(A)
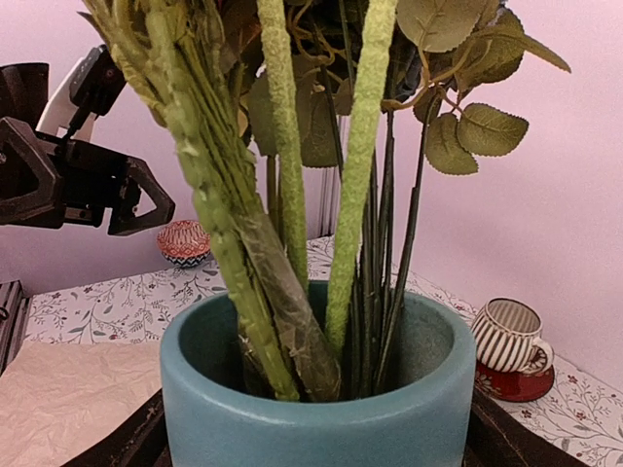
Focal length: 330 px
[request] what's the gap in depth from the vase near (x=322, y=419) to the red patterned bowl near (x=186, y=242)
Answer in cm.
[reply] 60.8
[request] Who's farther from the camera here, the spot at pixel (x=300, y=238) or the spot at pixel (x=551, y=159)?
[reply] spot at pixel (x=551, y=159)
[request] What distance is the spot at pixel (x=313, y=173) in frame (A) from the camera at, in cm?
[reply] 78.9
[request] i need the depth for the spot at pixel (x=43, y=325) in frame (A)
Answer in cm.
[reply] 38.1
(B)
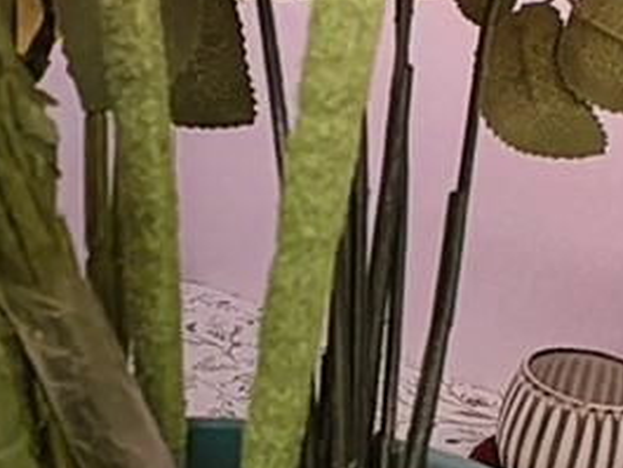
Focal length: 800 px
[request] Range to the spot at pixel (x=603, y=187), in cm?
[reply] 54.2
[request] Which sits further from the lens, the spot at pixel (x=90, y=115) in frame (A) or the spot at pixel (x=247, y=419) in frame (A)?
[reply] spot at pixel (x=90, y=115) in frame (A)
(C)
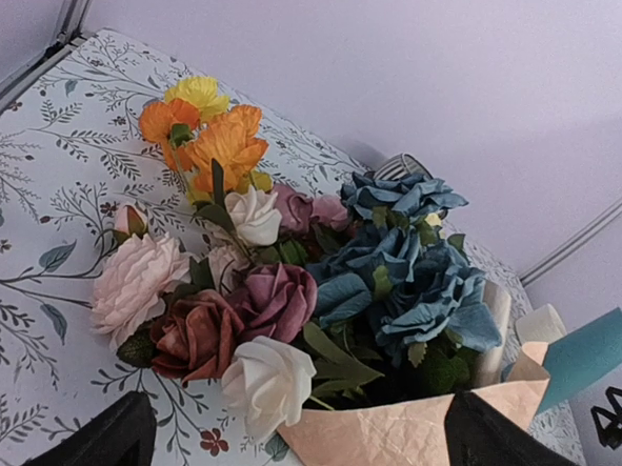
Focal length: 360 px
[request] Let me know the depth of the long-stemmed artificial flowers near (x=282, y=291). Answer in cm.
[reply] 17.5
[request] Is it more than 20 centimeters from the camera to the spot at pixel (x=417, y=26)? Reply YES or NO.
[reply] YES
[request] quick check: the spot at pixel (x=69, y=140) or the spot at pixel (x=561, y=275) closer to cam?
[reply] spot at pixel (x=69, y=140)
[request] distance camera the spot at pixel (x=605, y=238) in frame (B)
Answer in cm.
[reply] 54.5
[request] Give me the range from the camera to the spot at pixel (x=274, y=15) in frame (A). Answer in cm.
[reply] 6.2
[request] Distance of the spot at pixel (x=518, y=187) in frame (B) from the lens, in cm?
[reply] 58.7
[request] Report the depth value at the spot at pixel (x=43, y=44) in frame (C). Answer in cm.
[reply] 32.2
